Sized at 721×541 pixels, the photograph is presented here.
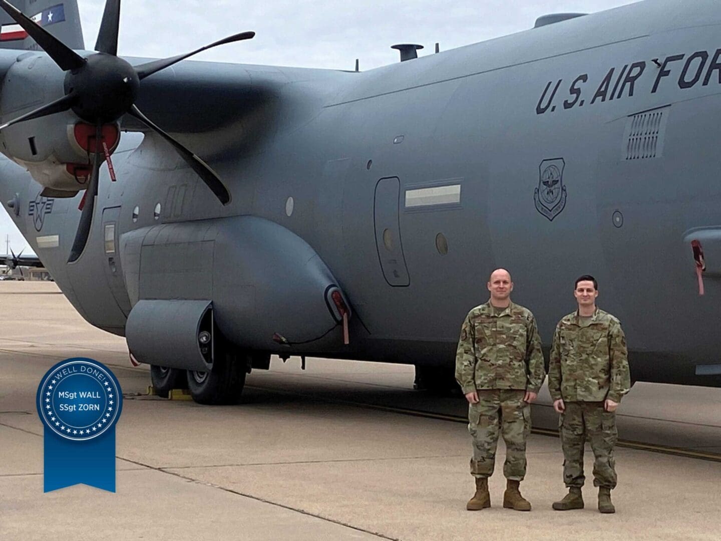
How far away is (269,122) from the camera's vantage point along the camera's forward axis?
558 inches

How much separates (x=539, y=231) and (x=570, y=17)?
3143mm

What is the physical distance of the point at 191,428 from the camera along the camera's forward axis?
39.3ft

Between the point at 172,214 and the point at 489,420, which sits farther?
the point at 172,214

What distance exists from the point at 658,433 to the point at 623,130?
3.92 meters

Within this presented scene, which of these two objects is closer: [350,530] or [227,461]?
[350,530]

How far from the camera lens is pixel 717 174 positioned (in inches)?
348

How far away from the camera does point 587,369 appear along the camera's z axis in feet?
24.6

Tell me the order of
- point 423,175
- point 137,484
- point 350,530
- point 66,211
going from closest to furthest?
point 350,530 < point 137,484 < point 423,175 < point 66,211

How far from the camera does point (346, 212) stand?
12.6 m

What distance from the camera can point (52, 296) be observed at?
2584 inches

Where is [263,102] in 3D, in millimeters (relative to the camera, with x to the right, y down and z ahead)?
(-1203, -2079, 14250)

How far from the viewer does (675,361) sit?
951cm

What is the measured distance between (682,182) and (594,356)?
225 centimetres

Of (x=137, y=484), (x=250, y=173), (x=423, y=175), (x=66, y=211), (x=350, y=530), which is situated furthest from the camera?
(x=66, y=211)

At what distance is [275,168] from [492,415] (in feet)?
22.8

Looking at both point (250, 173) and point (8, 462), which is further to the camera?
point (250, 173)

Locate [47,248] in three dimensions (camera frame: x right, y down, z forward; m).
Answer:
(-5.12, -0.36, 18.75)

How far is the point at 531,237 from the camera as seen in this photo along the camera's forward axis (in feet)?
34.0

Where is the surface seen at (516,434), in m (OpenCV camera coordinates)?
(1.02, 1.07, 7.49)

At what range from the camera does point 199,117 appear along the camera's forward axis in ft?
47.1

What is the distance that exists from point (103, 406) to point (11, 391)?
9.80m

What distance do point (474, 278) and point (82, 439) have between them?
5018 millimetres
